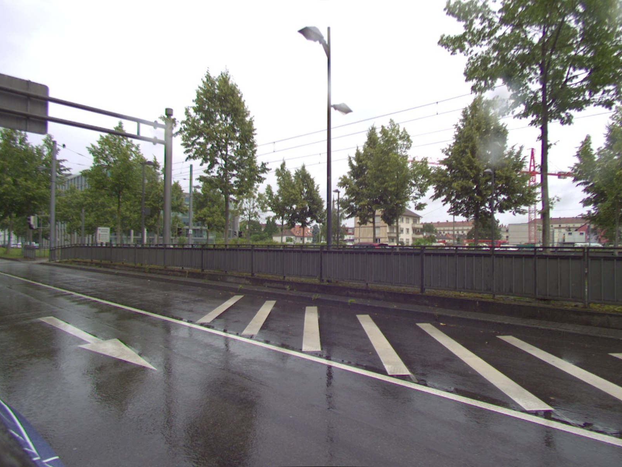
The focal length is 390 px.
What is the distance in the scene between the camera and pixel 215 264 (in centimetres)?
1319

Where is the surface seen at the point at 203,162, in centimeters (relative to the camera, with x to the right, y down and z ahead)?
(-383, -248, 1404)

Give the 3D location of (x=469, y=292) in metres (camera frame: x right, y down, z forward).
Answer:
(2.97, 1.08, 7.17)

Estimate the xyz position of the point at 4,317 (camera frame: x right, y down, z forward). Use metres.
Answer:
(-6.18, 1.66, 8.11)

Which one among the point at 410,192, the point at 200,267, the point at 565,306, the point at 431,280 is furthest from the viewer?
the point at 410,192

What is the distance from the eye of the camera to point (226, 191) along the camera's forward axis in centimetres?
1317

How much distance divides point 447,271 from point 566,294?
79.7 inches

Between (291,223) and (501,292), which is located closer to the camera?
(501,292)

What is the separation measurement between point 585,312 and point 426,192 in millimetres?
15351

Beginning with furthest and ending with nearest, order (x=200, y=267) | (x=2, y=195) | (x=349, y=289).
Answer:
(x=2, y=195) > (x=200, y=267) > (x=349, y=289)

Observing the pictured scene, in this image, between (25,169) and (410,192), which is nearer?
(410,192)

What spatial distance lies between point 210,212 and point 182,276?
4422 centimetres

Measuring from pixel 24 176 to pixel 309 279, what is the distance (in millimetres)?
33724

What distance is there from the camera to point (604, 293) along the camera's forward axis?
18.9 ft

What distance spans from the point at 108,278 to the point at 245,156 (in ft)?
27.3

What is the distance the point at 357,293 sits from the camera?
29.0ft

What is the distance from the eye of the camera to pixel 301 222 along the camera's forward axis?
143 feet

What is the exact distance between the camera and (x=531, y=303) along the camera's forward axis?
6523mm

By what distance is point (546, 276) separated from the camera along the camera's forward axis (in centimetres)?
632

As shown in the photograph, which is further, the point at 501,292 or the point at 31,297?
the point at 31,297

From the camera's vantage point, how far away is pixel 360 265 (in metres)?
9.02

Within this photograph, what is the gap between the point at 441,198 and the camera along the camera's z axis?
32527 millimetres

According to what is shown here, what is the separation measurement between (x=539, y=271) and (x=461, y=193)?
2282 cm
